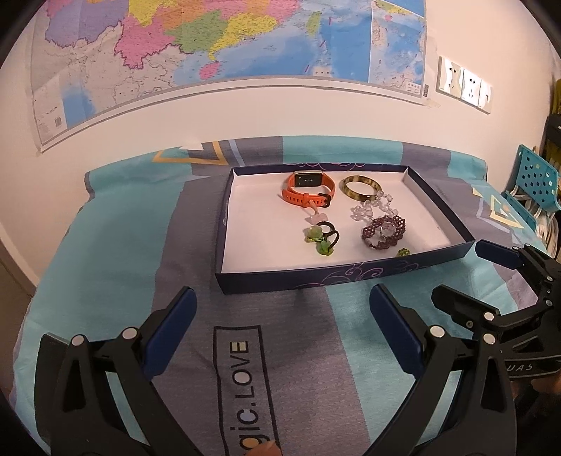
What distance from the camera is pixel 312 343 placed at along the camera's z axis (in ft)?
0.50

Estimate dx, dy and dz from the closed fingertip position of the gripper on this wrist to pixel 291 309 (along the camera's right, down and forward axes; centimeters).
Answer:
(0.8, 3.6, 4.5)

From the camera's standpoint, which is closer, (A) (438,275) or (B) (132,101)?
(A) (438,275)

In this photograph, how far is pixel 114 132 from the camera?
0.30 m

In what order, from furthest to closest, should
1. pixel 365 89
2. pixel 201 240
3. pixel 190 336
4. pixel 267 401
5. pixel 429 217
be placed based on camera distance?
pixel 365 89
pixel 429 217
pixel 201 240
pixel 190 336
pixel 267 401

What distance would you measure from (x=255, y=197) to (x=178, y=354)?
0.705ft

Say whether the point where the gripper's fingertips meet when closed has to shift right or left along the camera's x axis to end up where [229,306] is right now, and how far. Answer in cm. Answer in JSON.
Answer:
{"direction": "left", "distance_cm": 4.6}

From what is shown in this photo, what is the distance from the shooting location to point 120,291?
0.571 feet

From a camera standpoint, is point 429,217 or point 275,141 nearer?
point 429,217

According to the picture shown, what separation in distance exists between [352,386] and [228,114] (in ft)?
1.32

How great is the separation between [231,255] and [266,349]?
0.333ft

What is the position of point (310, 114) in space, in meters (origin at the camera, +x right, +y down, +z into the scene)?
(0.051, -0.199, 0.345)

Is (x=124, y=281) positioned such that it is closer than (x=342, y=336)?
No

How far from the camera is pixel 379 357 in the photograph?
13.8cm

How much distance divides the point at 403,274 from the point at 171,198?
32.9 cm

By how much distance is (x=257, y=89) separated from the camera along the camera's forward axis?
306 mm

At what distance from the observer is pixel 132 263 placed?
0.667 feet

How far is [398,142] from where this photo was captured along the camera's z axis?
0.38 meters

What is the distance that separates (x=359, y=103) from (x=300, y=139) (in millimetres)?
136

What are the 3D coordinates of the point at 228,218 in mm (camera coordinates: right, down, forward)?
(-60, -8, 233)

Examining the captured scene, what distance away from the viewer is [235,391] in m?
0.12

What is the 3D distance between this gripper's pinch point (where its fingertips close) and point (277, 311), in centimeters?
5.7

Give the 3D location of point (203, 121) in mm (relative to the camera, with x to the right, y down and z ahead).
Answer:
(-139, -184, 328)

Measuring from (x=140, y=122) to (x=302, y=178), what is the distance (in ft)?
1.04

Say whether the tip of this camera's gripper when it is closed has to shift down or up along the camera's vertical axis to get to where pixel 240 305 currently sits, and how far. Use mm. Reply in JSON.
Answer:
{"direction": "down", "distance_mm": 34}

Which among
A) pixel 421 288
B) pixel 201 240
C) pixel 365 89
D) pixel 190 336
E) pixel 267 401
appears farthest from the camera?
pixel 365 89

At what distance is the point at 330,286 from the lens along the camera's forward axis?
192mm
